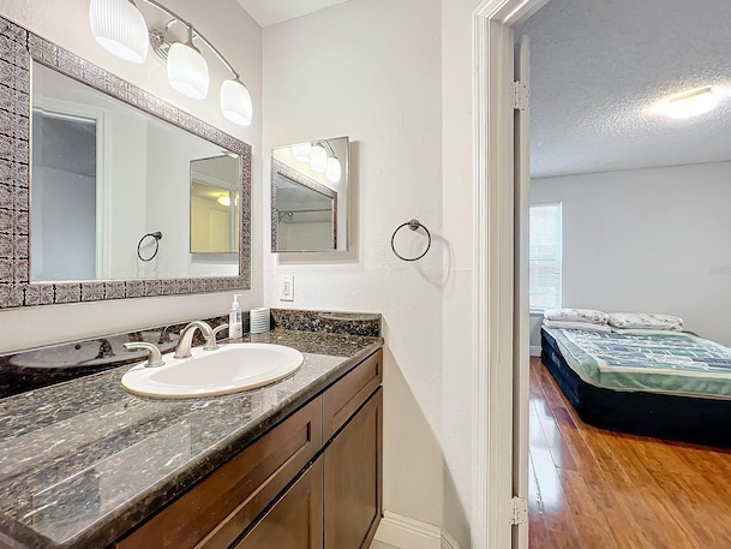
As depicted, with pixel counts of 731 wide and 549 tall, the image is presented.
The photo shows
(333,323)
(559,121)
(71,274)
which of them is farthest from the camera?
(559,121)

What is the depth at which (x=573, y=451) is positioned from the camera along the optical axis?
7.05 ft

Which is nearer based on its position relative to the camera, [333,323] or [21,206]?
[21,206]

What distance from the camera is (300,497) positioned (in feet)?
2.72

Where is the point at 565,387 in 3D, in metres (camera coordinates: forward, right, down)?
(3.02, 1.90, 1.07)

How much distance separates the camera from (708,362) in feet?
8.14

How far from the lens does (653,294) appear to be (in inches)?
158

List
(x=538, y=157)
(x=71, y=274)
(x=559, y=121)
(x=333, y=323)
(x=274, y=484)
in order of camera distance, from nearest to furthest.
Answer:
(x=274, y=484) → (x=71, y=274) → (x=333, y=323) → (x=559, y=121) → (x=538, y=157)

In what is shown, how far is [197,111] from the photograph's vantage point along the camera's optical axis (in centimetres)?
132

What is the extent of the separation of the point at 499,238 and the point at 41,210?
1336mm

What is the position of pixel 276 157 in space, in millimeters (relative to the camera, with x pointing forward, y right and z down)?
(1581, -436, -575)

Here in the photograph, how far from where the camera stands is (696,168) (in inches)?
150

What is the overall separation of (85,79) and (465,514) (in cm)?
191

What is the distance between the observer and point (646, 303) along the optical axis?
159 inches

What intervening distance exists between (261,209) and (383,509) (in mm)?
1518

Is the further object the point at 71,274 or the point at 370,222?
the point at 370,222

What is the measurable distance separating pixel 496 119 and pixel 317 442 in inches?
45.4

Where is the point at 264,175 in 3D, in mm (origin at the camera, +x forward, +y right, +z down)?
(1664, -520, -511)

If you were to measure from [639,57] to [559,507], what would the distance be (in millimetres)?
2561

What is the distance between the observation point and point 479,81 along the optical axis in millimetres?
1068

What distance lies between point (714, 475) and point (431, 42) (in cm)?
286

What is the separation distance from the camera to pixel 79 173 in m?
0.95

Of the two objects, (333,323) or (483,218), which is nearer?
(483,218)
